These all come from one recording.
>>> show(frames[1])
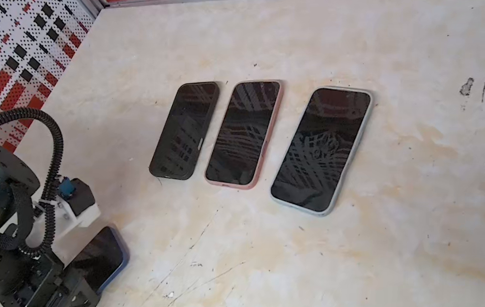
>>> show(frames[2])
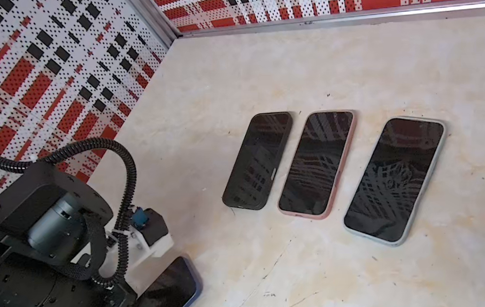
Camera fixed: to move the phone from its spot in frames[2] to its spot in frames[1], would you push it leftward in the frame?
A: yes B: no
A
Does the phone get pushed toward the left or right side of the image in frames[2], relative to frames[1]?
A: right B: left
A
